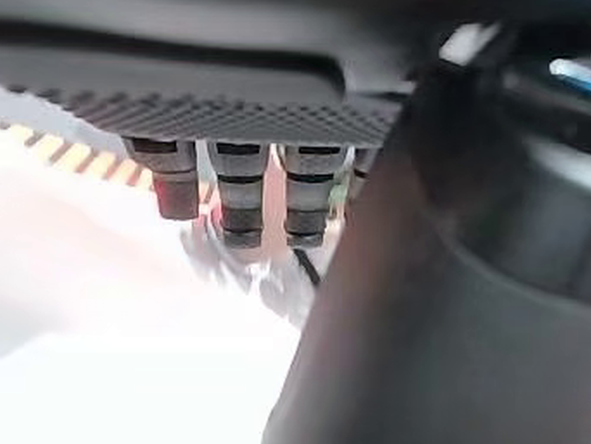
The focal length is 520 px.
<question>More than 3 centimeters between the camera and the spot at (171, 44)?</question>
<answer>yep</answer>
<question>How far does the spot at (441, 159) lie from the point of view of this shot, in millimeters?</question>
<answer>57</answer>
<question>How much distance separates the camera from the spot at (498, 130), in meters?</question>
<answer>0.054</answer>
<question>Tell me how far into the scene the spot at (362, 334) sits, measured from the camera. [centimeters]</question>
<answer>6.0</answer>
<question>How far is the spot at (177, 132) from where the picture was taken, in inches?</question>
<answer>3.3</answer>
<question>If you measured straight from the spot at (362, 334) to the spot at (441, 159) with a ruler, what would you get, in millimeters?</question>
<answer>21</answer>
